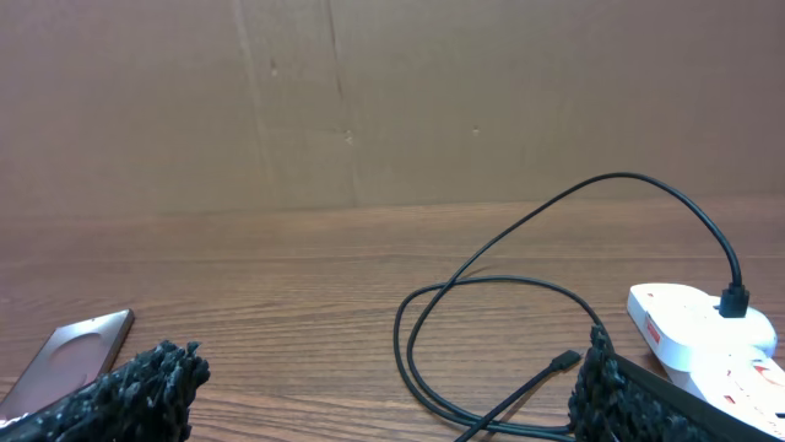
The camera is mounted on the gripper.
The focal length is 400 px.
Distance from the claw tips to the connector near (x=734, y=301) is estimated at 284 millimetres.
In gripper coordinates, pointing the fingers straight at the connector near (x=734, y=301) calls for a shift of 228 millimetres to the right and 87 millimetres down.
